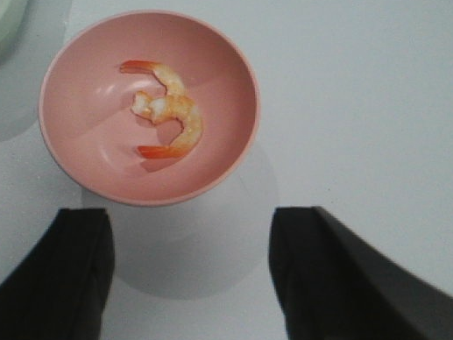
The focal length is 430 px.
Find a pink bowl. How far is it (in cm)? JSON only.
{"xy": [91, 130], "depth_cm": 30.7}
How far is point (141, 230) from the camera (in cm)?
29.1
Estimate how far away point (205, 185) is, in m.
0.248
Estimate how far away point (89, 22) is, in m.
0.366
